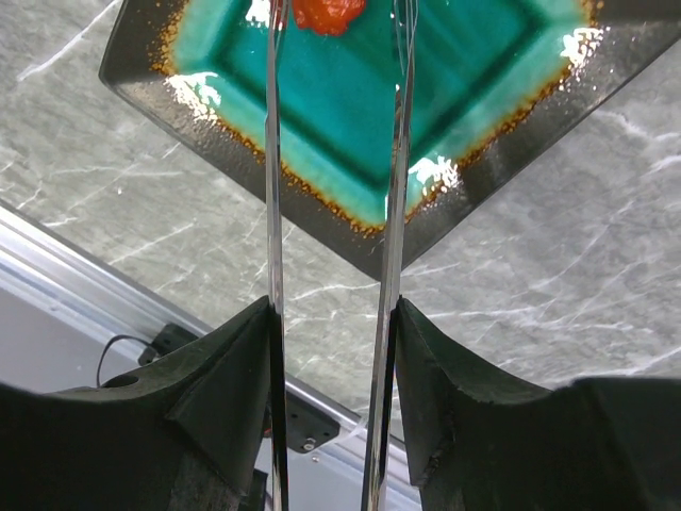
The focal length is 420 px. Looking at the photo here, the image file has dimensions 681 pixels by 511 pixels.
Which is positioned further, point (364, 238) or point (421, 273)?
point (421, 273)

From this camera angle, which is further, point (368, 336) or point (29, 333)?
point (29, 333)

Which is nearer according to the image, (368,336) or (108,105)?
(108,105)

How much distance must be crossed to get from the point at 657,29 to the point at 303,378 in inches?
13.66

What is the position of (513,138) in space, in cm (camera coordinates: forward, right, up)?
(21.6, 8.6, 5.9)

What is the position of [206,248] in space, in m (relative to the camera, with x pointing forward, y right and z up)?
(0.314, -0.106, 0.003)

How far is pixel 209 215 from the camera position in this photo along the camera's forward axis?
0.296 metres

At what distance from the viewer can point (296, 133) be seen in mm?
241

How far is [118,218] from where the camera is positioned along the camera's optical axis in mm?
307

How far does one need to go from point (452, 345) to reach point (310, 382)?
1.037 feet

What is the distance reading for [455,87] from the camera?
0.708 feet

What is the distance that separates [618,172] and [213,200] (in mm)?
255

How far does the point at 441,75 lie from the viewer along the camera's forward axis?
0.701 ft

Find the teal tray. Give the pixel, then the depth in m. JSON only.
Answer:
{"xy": [351, 108], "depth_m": 0.229}

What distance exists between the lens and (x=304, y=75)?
0.223 metres

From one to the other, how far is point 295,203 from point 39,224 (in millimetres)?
215

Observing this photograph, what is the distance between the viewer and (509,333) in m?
0.326

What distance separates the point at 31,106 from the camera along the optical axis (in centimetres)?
26.4
